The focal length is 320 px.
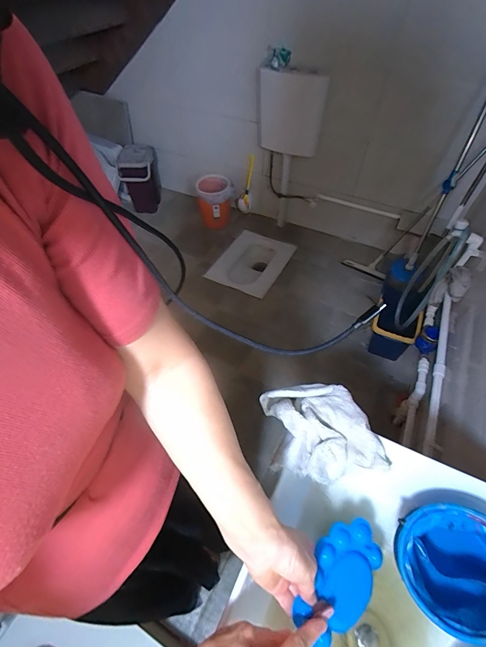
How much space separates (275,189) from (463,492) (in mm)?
1842

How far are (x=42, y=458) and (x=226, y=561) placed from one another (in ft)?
3.686

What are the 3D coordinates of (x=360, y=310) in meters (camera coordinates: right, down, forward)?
(0.612, -0.066, 1.640)

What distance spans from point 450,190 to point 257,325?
107.7 centimetres

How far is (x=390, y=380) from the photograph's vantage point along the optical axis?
4.613 ft

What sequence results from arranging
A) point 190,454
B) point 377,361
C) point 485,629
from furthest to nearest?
point 377,361 > point 485,629 > point 190,454

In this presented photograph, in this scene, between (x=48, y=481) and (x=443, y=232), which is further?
(x=443, y=232)

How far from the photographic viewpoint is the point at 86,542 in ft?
1.038

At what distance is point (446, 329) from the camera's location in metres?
1.191

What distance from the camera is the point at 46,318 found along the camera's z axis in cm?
19.4

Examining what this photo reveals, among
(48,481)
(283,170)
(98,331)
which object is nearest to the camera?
(48,481)

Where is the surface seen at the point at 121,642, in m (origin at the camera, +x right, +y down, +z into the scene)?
(-0.352, 0.927, 0.917)

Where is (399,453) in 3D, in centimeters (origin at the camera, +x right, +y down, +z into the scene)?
(24.2, 20.2, 49.0)

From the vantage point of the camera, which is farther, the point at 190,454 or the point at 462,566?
the point at 462,566

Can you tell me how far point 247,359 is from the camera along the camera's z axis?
167.2 centimetres

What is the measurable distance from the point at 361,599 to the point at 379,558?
56 mm

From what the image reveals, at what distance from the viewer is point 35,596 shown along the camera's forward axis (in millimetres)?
308

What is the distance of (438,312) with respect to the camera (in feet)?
4.264

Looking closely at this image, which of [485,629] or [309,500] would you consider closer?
[485,629]

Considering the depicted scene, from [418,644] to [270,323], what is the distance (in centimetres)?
129.1

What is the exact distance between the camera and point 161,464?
379mm

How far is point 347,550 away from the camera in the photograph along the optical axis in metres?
0.422

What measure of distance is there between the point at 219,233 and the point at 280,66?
947 millimetres
